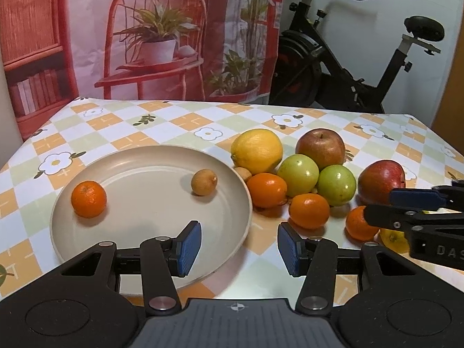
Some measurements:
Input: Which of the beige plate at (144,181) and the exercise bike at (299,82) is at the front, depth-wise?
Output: The beige plate
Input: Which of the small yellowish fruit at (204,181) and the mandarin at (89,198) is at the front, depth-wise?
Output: The mandarin
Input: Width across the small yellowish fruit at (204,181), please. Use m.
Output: 0.026 m
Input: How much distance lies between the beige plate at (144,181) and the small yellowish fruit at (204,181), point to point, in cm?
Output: 7.4 cm
